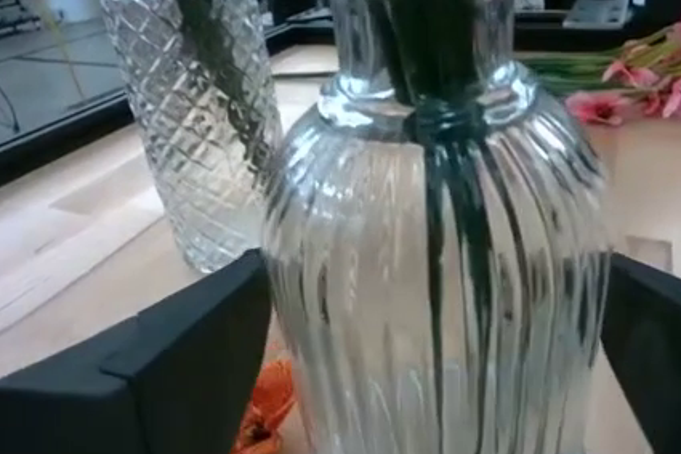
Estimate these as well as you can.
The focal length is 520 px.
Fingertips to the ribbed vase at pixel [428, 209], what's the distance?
0.04 meters

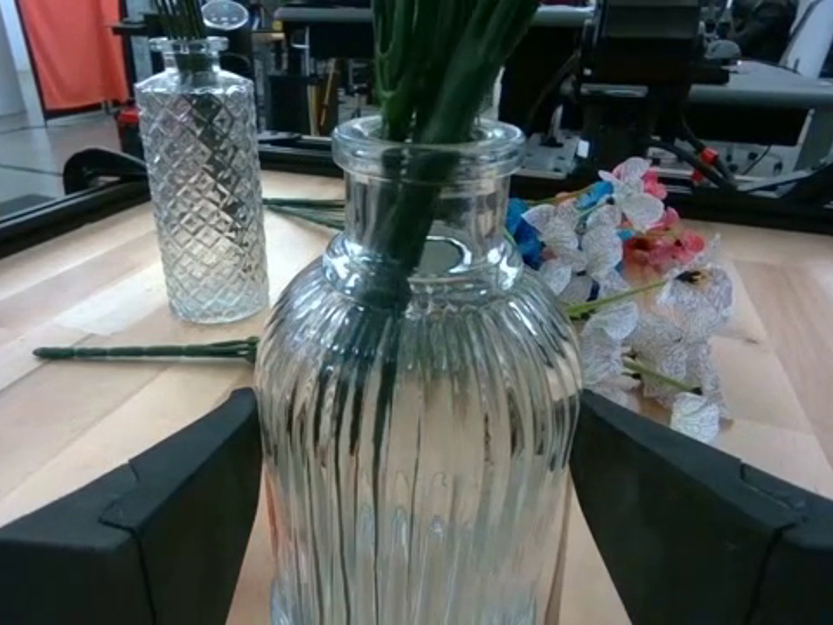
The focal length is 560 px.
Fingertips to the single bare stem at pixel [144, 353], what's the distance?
0.19 meters

